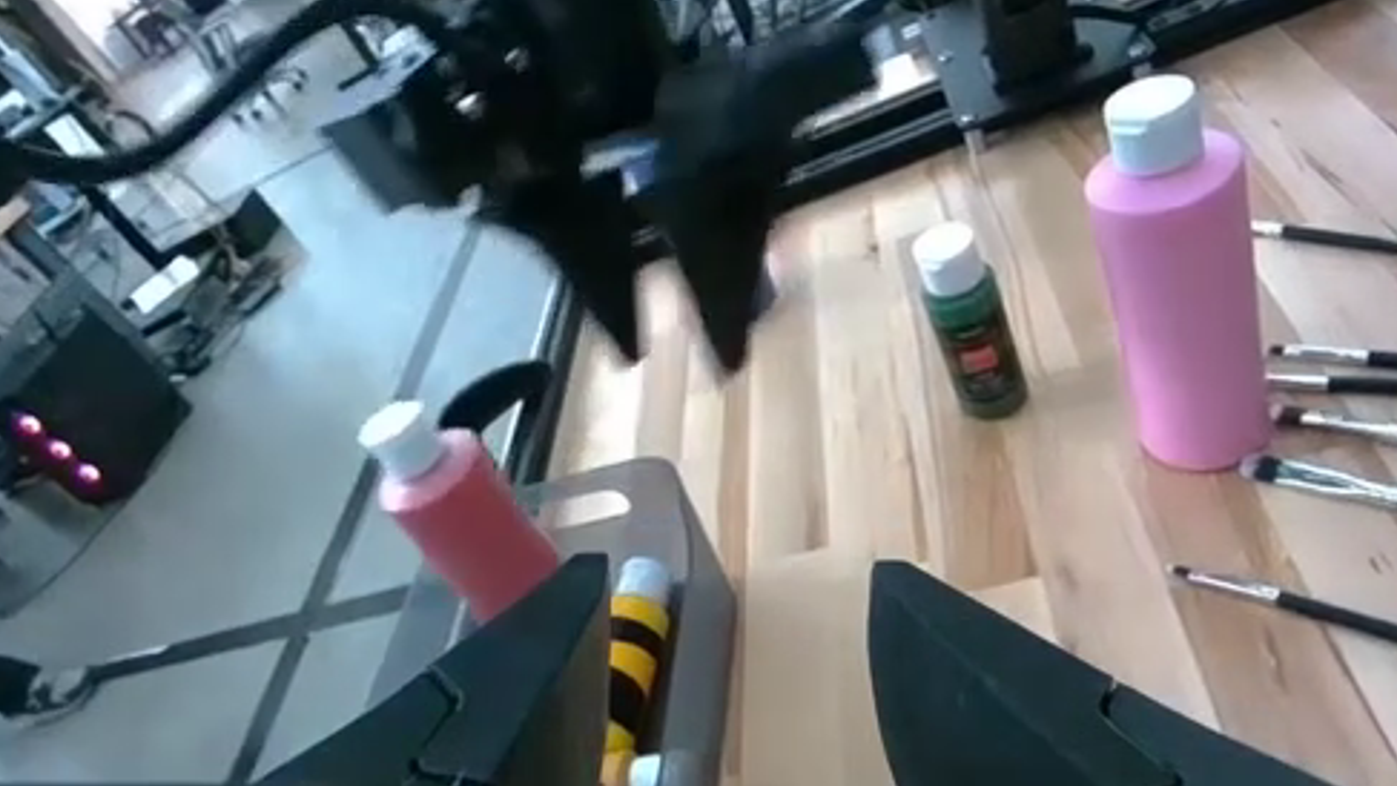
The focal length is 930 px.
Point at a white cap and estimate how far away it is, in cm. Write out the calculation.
Pixel: (1154, 107)
Opposite edges: (1146, 80), (1162, 173)
Size in pixels = sqrt((1162 - 1146)^2 + (173 - 80)^2) = 94 px
Physical size: about 3.2 cm
Distance = focal length * physical size / size in pixels = 930 * 3.2 / 94 = 31.7 cm
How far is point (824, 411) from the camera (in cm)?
52.6
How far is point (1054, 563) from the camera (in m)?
0.391
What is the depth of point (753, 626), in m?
0.444
